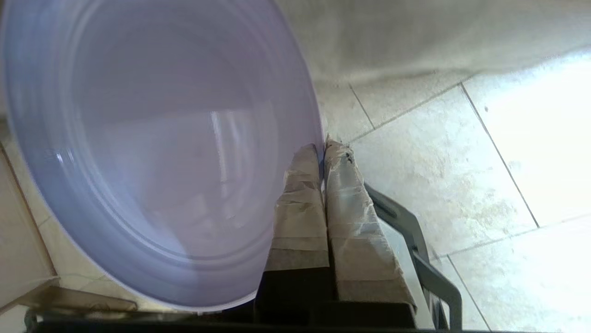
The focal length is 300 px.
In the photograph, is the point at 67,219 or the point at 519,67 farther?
the point at 519,67

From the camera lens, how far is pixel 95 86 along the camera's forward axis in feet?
0.593

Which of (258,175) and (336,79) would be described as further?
(336,79)

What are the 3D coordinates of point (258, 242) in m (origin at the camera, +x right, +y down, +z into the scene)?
(-0.023, 0.044, 0.178)

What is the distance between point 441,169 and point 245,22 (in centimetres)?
57.9

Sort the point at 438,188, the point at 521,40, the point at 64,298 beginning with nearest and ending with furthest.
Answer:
the point at 521,40 < the point at 438,188 < the point at 64,298

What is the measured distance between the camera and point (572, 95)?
50.1cm

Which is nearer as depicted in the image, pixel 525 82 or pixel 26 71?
pixel 26 71

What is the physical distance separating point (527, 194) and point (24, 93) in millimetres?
730

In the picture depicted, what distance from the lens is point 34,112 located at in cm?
17.5

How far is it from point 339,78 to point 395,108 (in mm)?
133

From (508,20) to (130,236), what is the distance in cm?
61.2

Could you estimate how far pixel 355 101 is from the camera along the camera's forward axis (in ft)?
2.106

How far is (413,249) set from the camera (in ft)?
1.513

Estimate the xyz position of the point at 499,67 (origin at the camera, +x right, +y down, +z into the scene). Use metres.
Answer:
(0.360, -0.179, 0.527)

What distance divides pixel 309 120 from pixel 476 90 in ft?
1.759

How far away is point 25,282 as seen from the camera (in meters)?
1.361

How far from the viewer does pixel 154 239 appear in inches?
7.68

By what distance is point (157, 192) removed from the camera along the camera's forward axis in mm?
198

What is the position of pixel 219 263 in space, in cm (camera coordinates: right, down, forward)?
(-4.9, 5.9, 18.4)

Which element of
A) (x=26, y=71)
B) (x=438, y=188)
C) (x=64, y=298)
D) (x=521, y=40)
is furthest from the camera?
(x=64, y=298)

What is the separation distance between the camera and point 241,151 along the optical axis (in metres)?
0.179

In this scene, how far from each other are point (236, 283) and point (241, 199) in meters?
0.049
